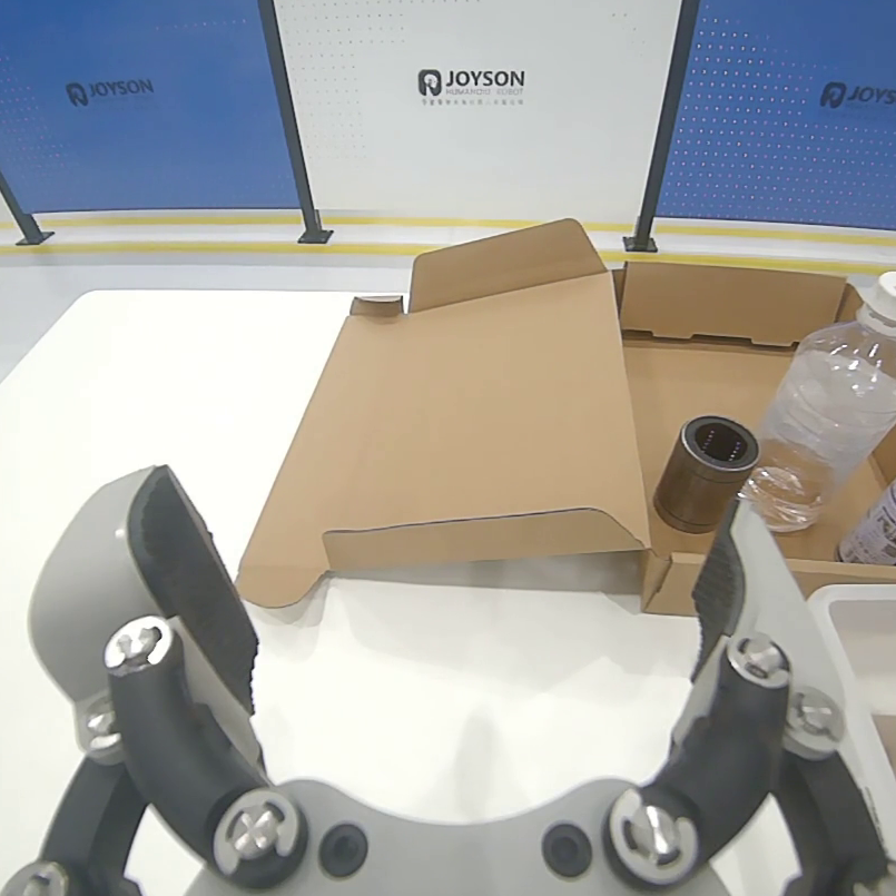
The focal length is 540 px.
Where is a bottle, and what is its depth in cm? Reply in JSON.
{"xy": [853, 378], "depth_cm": 28.1}
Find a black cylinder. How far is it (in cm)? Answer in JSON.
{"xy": [715, 452], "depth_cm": 35.7}
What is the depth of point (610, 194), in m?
2.26
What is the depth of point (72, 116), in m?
2.20
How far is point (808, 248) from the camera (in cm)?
225.5
